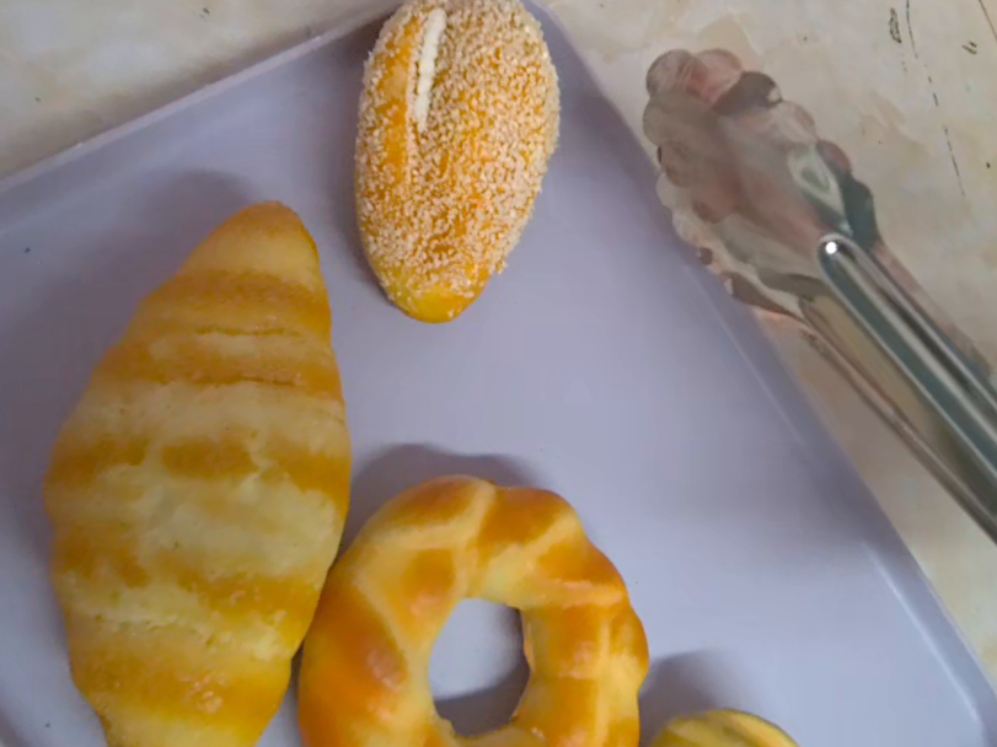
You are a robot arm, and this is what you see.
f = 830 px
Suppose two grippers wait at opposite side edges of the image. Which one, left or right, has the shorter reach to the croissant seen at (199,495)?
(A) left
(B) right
(A) left
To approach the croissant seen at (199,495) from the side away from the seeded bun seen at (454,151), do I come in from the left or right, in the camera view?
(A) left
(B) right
(A) left
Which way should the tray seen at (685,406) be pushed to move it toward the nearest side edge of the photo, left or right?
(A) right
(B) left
(A) right
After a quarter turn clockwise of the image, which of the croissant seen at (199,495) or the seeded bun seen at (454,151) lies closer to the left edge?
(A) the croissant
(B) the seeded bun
(A) the croissant
